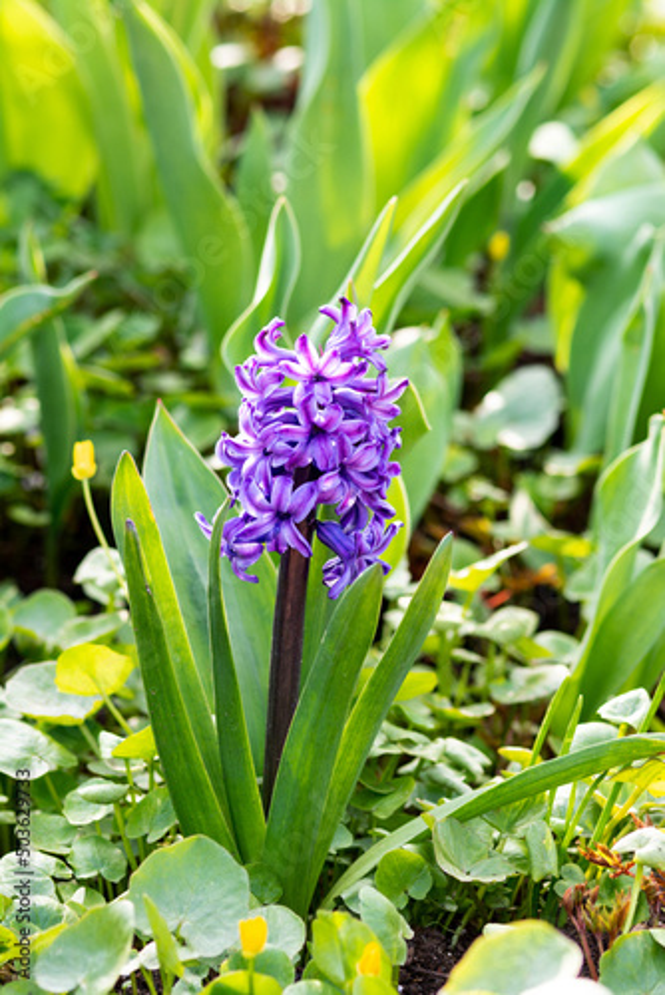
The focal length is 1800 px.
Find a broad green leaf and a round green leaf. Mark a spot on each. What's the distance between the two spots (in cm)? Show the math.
Broad green leaf: pixel (383, 697), depth ~ 65.6 cm
Round green leaf: pixel (194, 894), depth ~ 62.7 cm
Gap in the image plane ~ 9.4 cm
Depth gap = 65.6 - 62.7 = 2.9 cm
Straight-line distance = sqrt(gap in the image plane**2 + depth gap**2) = sqrt(9.4**2 + 2.9**2) = 9.8 cm
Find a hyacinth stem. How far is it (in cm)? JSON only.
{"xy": [285, 657], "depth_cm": 67.3}
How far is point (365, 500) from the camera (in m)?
0.631
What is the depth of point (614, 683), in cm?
80.8
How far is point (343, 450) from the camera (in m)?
0.613
